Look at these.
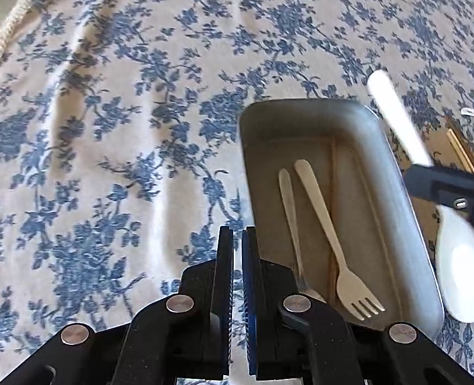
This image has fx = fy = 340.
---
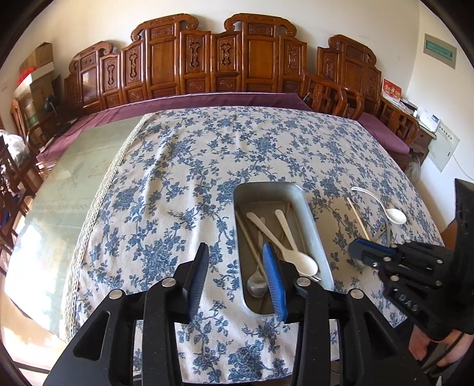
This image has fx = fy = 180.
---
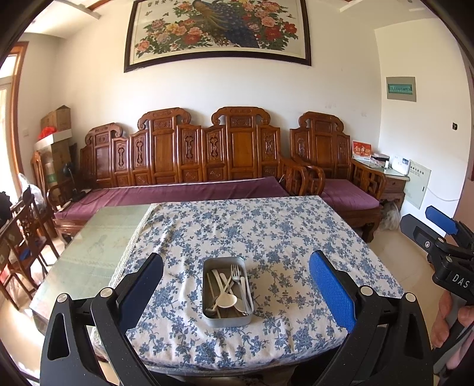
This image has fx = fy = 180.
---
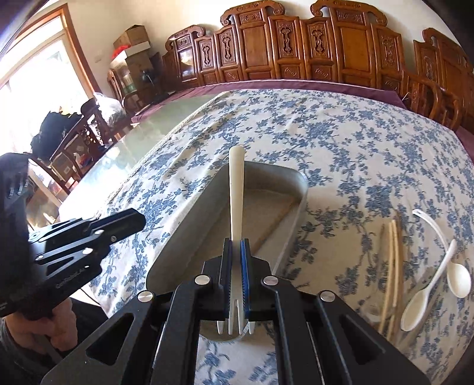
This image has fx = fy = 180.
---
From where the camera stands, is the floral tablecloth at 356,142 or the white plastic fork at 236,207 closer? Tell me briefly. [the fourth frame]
The white plastic fork, by the look of it.
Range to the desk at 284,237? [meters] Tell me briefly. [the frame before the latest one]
Depth: 0.70 m.
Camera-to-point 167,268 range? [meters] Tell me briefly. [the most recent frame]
Looks like 0.19 m.
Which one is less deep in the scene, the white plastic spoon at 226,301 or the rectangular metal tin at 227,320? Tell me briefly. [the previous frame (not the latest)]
That would be the rectangular metal tin.
